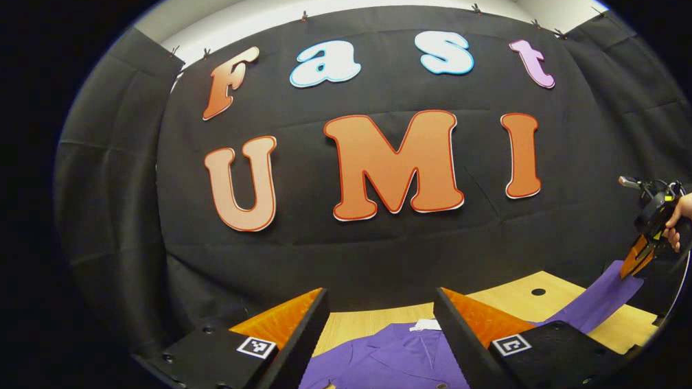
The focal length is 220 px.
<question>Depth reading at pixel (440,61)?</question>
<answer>567 mm.</answer>
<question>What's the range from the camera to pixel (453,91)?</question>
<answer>569 mm.</answer>
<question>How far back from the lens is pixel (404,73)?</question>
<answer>598 mm.</answer>
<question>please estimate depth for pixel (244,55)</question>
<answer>712 mm.</answer>
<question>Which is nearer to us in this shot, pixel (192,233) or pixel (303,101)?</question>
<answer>Pixel (303,101).</answer>
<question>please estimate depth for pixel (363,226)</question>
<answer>681 mm.</answer>
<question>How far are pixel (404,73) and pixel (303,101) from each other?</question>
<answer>344 mm.</answer>
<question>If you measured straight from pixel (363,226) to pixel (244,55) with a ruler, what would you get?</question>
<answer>971 mm.</answer>
